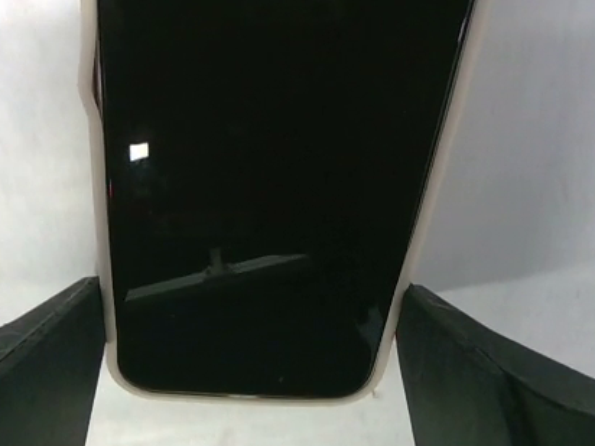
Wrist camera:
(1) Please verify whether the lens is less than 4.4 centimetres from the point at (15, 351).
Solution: no
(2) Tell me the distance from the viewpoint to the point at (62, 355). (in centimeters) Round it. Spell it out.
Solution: eleven centimetres
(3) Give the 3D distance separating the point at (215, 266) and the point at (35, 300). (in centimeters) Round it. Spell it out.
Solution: five centimetres
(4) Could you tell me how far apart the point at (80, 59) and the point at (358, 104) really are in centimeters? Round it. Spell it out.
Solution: six centimetres
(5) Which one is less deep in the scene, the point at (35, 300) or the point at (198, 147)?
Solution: the point at (198, 147)
